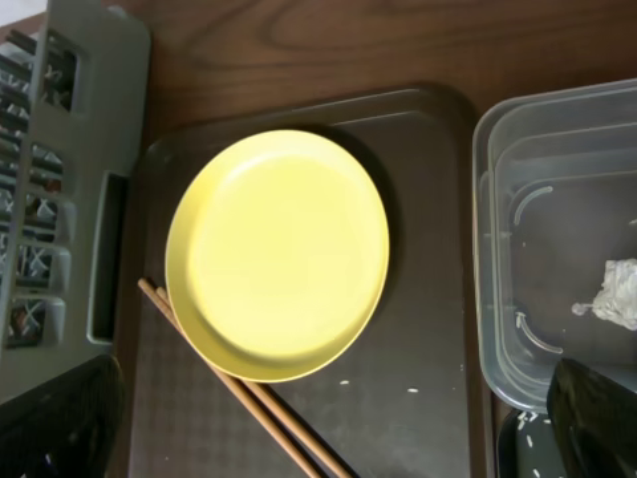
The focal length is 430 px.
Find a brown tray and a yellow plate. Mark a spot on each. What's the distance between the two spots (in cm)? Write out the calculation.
Brown tray: at (401, 432), depth ≈ 27.8 cm
Yellow plate: at (276, 244), depth ≈ 33.3 cm
Offset across the image ≈ 14.9 cm
Depth offset = 33.3 - 27.8 = 5.5 cm
Total distance = √(offset across the image² + depth offset²) = √(14.9² + 5.5²) = 15.9 cm
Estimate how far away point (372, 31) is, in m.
0.338
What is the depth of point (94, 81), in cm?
36.8
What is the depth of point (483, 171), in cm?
18.8
